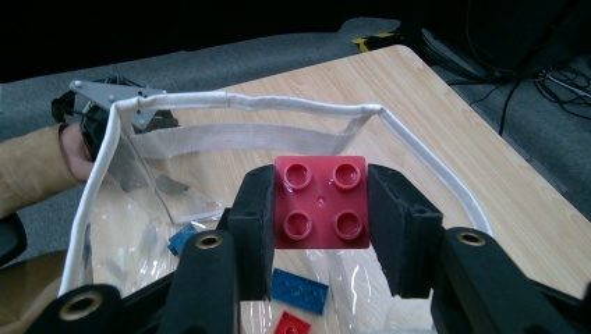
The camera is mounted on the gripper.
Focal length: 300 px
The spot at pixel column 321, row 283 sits 343 mm from the camera.
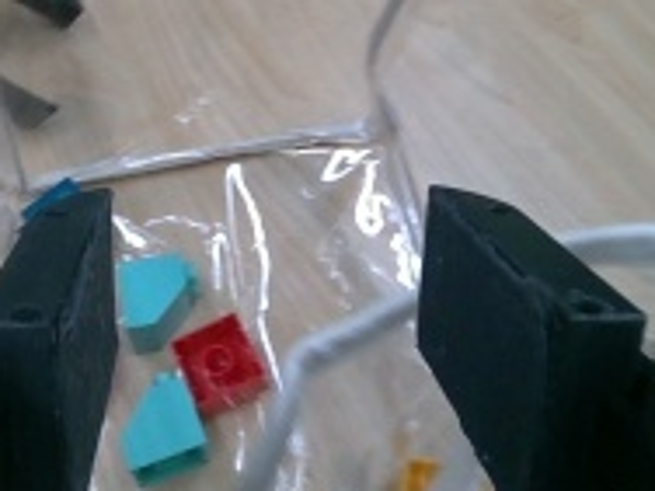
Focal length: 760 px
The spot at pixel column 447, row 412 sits 343 mm from the camera.
